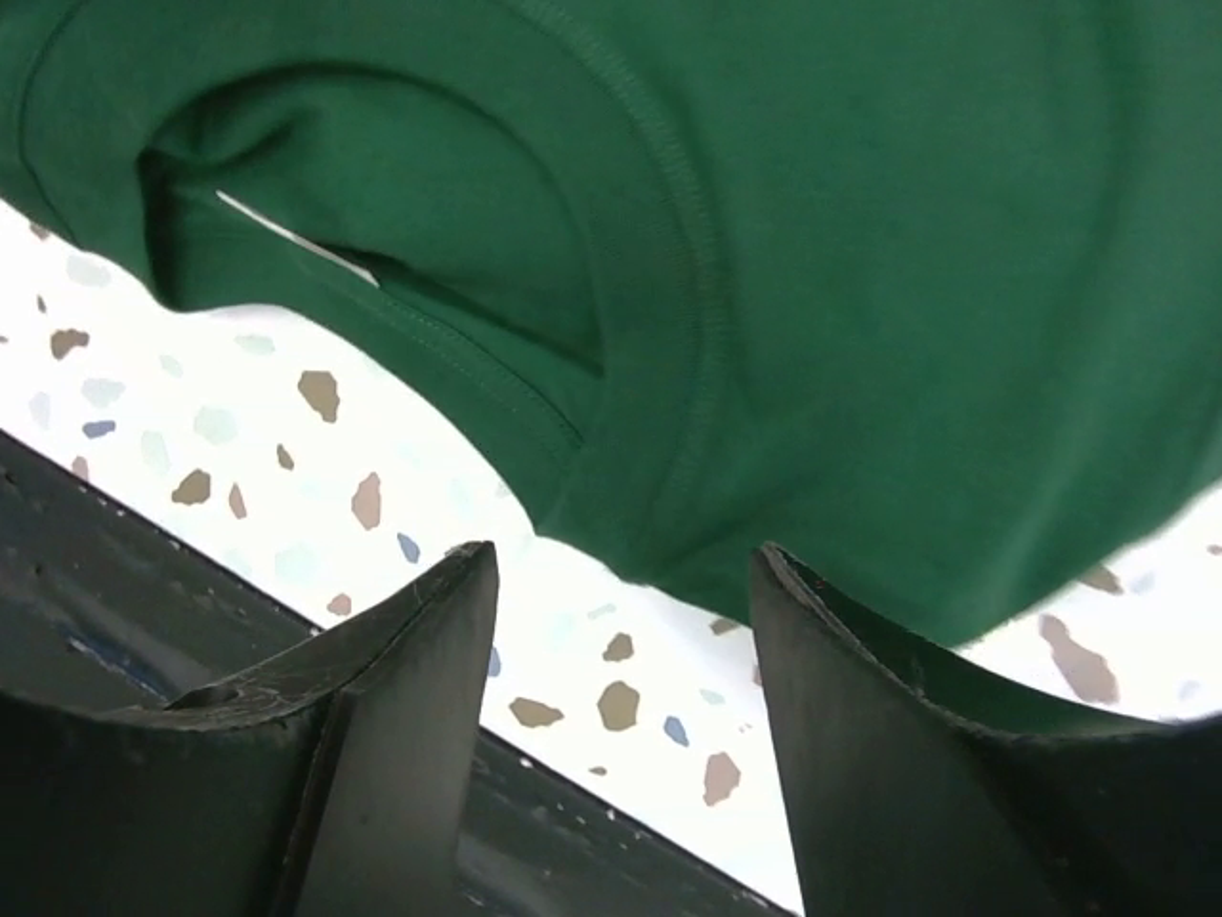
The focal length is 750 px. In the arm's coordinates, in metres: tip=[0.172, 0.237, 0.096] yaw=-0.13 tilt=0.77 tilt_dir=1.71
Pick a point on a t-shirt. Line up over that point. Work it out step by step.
T-shirt: at (842, 281)
Where the gripper would land: (656, 526)
Error right in the picture ≈ 0.041 m
Error up in the picture ≈ 0.056 m
Picture right, in the arm's axes = (cos(yaw), sin(yaw)) = (cos(-0.13), sin(-0.13)) = (0.992, -0.130)
Picture up, in the arm's axes = (-sin(yaw), cos(yaw)) = (0.130, 0.992)
Move = error right × picture right + error up × picture up = 0.041 × (0.992, -0.130) + 0.056 × (0.130, 0.992) = (0.048, 0.050) m
New position = tip + move = (0.172, 0.237) + (0.048, 0.050) = (0.220, 0.287) m
Length of the move = √(0.048² + 0.050²) = 0.069 m
Lined up already (within 0.02 m)? 0.069 ≥ 0.02, so no
